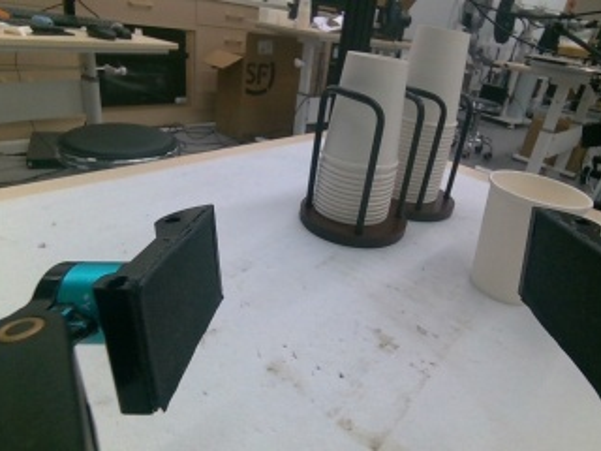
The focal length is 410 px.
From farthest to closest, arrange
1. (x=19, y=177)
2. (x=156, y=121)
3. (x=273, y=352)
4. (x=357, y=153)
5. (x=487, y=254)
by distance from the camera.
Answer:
(x=156, y=121), (x=19, y=177), (x=357, y=153), (x=487, y=254), (x=273, y=352)

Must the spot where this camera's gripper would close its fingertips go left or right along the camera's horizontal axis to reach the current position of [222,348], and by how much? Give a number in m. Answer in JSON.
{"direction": "left", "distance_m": 0.065}

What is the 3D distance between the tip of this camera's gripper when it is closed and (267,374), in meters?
0.146

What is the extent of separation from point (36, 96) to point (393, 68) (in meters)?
1.883

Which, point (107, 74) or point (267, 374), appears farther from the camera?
point (107, 74)

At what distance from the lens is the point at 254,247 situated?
1.155 ft

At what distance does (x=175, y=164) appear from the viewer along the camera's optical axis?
0.494m

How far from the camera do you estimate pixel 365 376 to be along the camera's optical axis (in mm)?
236

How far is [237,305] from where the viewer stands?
0.282 metres

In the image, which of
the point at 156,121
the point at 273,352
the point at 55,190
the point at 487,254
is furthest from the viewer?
the point at 156,121

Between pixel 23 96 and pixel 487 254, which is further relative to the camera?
pixel 23 96

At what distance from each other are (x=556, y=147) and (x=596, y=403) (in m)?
3.023

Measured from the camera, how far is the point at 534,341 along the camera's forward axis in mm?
276

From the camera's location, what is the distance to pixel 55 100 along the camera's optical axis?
1.824 m

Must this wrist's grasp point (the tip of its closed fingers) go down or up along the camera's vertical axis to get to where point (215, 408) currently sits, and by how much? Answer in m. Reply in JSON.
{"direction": "down", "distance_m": 0.085}

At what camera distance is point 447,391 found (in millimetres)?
230

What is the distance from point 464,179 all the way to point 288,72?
2.348m

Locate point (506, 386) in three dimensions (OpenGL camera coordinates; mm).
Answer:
(125, -98, -238)

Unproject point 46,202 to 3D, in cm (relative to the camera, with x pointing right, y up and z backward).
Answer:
(-22.6, 2.1, -38.2)

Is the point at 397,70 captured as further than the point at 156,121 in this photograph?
No

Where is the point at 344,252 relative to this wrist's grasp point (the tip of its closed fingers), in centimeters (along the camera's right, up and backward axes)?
(2.0, -1.7, -24.7)

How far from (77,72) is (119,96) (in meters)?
0.626

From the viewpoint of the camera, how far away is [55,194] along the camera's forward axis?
39.7 cm

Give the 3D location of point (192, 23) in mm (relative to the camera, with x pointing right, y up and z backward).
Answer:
(-697, 1315, -2711)

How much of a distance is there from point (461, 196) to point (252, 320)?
36.1cm

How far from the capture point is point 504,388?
23.6 centimetres

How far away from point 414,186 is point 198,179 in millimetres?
239
